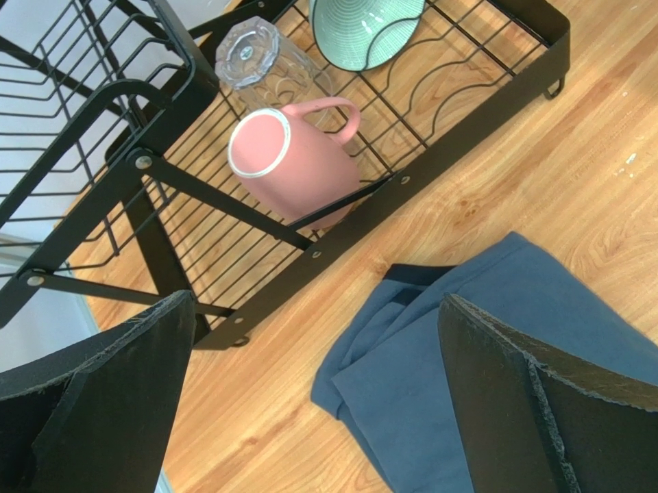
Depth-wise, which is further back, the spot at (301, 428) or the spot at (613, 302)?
My answer is the spot at (301, 428).
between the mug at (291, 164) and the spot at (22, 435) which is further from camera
The mug at (291, 164) is further away.
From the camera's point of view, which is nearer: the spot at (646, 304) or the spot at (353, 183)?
I'd say the spot at (646, 304).
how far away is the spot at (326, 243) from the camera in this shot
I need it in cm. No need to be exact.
Looks like 38cm.
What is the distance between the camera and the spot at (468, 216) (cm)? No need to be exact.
About 39cm.
